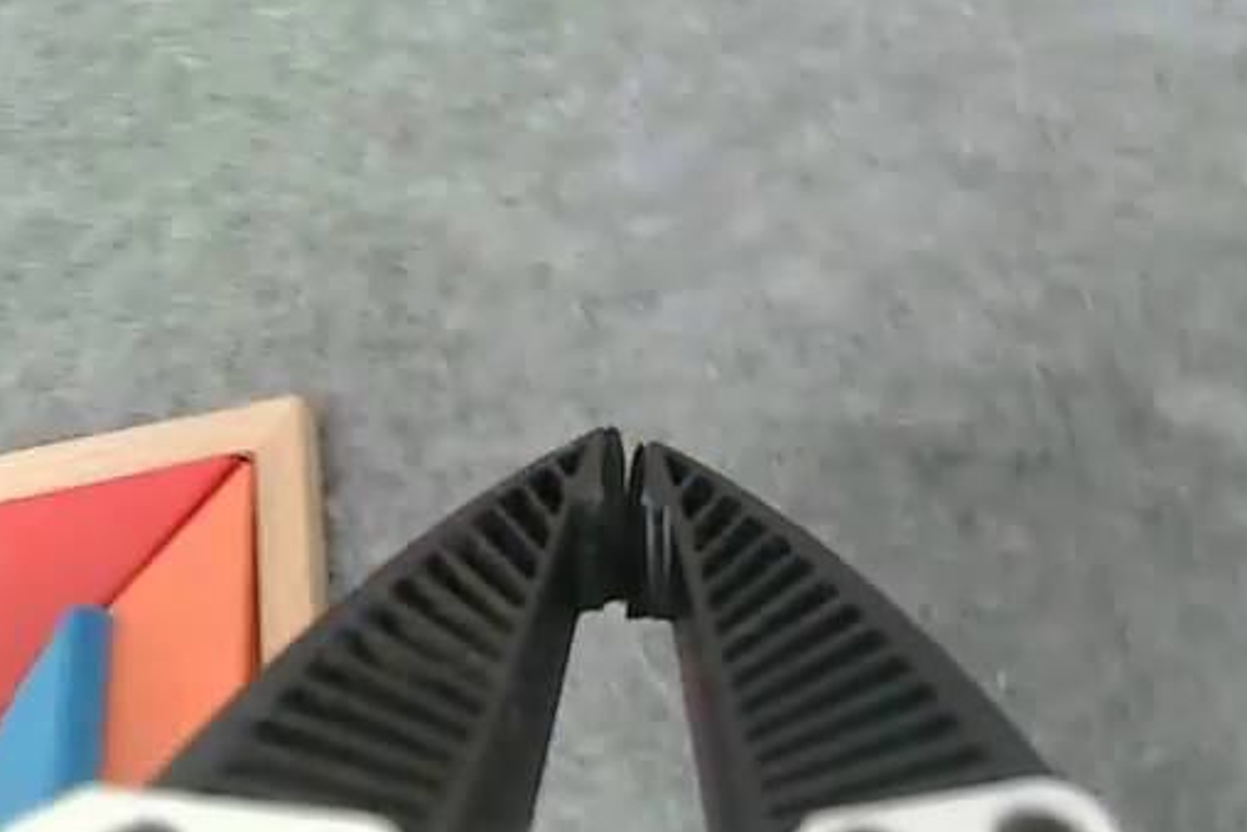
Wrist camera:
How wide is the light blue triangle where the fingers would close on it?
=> About 0.7 inches.
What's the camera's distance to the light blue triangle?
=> About 7.4 inches.
